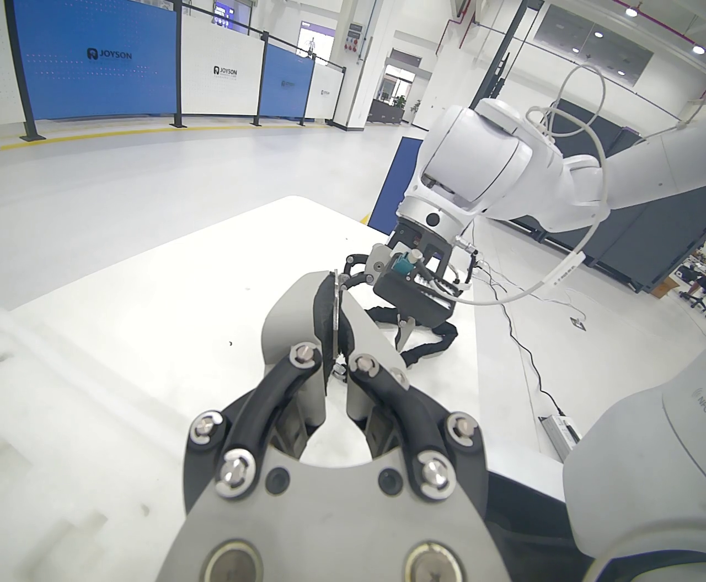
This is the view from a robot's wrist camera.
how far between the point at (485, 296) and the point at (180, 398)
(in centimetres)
211.4
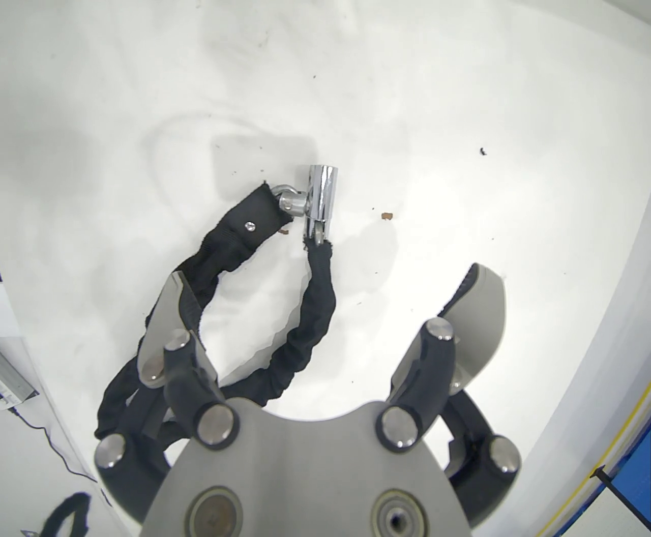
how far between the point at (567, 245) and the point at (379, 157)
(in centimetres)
21.8
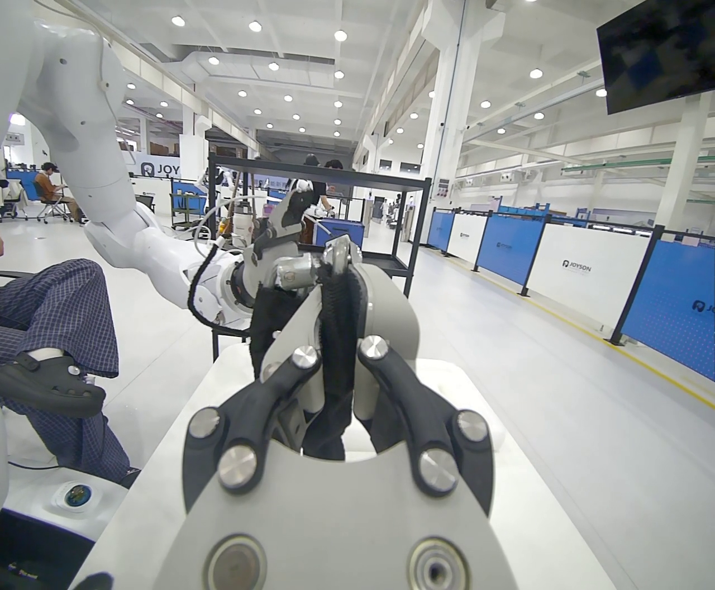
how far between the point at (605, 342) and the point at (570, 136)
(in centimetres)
422.7
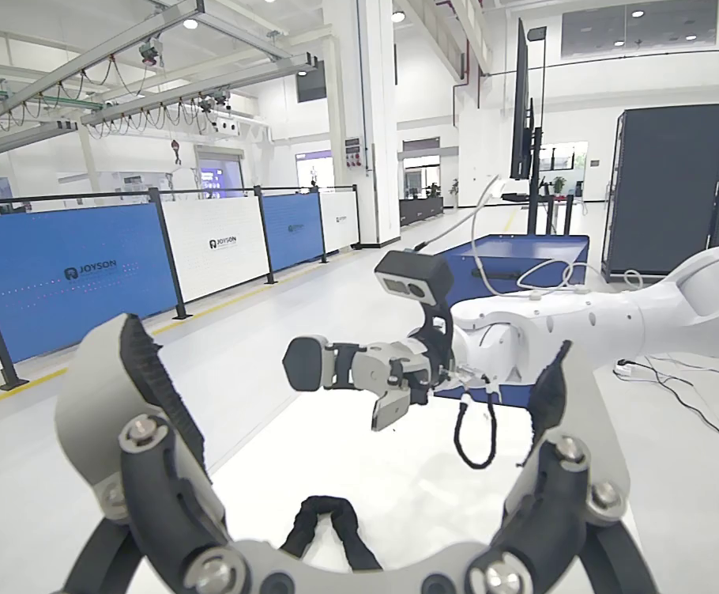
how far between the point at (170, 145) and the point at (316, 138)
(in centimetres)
225.1
